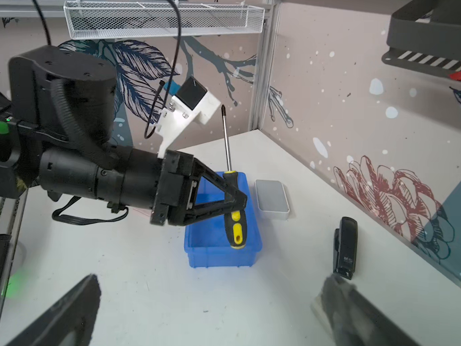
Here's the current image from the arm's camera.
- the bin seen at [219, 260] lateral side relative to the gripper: Right.
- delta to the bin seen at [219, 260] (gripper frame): 1.3 cm to the right; 24.4 cm down; 22.2 cm forward.
